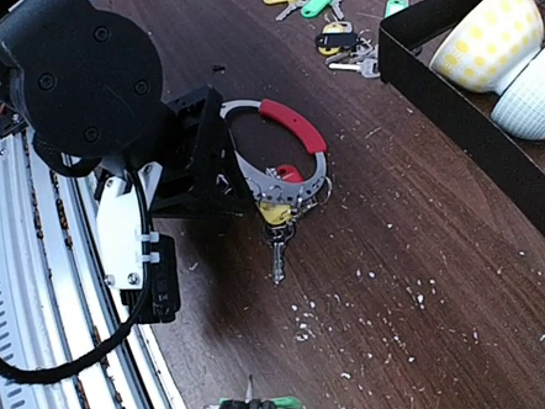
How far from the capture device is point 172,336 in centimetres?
30.0

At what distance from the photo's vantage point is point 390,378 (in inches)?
10.31

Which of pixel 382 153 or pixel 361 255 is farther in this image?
pixel 382 153

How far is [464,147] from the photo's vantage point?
323 mm

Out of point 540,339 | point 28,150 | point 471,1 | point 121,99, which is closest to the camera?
point 121,99

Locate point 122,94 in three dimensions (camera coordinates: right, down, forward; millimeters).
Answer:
(-58, -43, 151)

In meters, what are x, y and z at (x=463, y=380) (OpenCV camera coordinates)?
(0.132, 0.120, 0.251)

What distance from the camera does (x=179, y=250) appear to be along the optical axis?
334mm

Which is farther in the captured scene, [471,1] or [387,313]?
[471,1]

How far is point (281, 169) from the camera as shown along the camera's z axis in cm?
35.2

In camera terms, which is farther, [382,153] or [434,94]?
[382,153]

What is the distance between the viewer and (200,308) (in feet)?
1.01

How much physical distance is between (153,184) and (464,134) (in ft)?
0.78

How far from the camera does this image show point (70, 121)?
0.463 ft

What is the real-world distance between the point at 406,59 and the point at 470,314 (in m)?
0.20

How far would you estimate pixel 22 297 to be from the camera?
1.086 feet

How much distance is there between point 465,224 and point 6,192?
45.1 centimetres

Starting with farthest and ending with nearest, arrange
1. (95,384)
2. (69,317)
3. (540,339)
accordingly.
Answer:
(69,317) → (95,384) → (540,339)

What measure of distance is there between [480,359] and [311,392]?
0.12 meters

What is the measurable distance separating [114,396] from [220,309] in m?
0.11

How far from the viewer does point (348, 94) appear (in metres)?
0.38

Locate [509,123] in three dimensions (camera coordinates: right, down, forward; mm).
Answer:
(182, -60, 282)
